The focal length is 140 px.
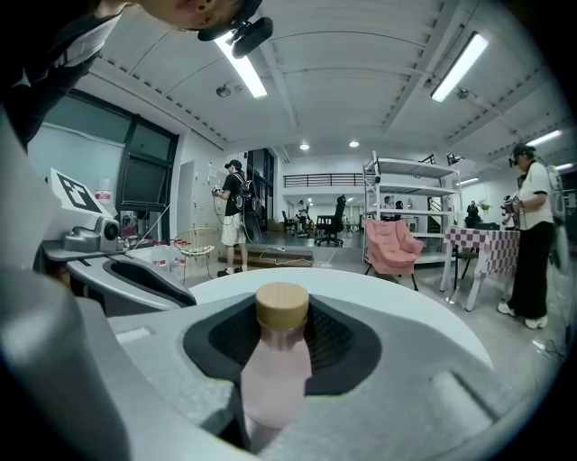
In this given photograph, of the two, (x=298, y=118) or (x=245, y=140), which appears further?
(x=245, y=140)

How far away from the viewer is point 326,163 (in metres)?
4.959

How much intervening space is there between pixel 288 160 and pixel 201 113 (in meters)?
3.826

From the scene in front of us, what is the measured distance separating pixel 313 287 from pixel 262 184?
16.402 feet

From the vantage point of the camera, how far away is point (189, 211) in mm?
1879

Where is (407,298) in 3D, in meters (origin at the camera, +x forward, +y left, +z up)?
(0.219, -0.260, -0.155)

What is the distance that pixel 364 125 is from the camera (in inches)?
87.81

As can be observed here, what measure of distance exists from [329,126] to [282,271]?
3198mm

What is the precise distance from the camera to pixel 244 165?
3963mm

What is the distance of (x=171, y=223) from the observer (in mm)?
1999

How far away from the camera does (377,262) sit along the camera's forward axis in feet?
4.689

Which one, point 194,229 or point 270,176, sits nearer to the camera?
point 194,229

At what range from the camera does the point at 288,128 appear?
255.1 cm

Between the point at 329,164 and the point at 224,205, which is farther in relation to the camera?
the point at 329,164

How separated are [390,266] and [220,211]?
9.453 feet

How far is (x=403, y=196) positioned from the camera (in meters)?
4.006

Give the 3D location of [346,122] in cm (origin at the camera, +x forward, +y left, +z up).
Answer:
(221.9, -119.6, 213.5)

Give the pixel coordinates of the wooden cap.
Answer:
[281, 306]
